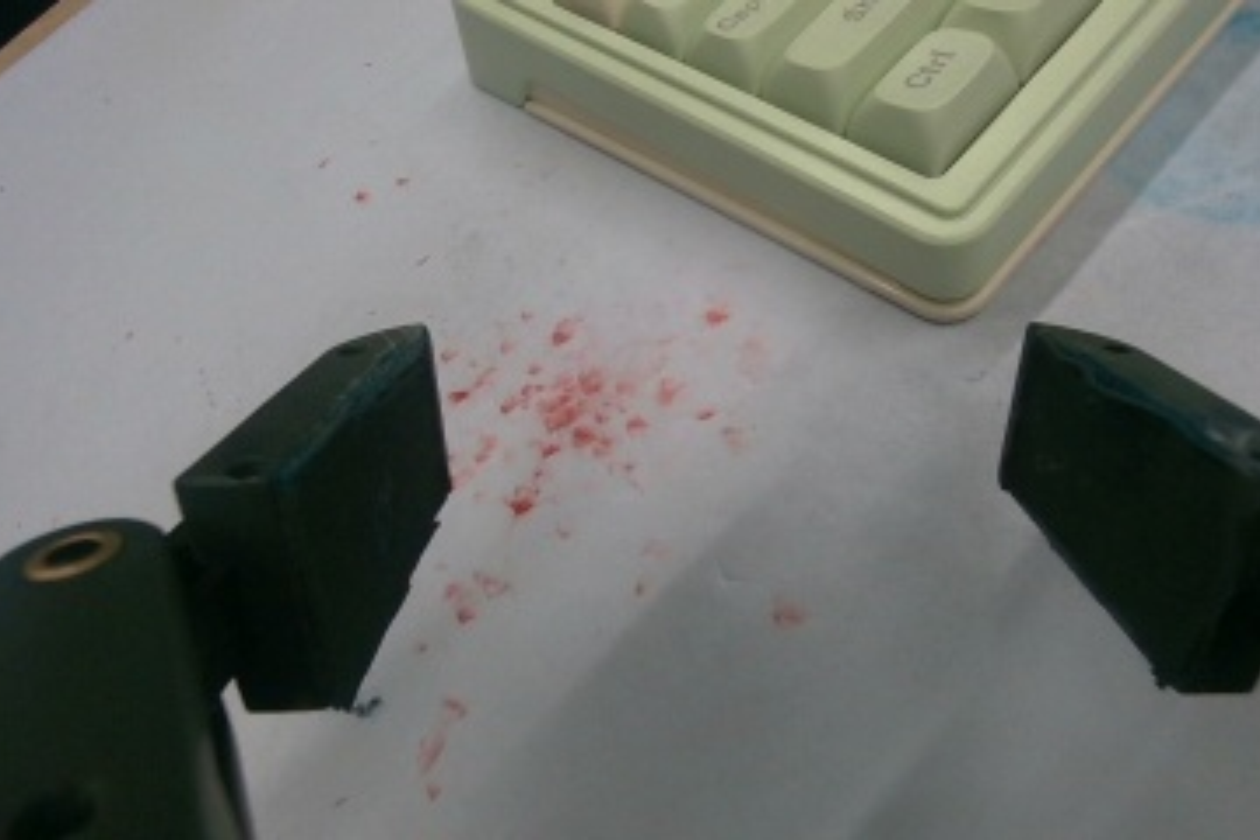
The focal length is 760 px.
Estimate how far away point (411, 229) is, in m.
0.184
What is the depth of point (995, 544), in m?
0.111
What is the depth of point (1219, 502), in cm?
6.9
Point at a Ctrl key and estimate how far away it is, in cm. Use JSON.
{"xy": [936, 99], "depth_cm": 11.5}
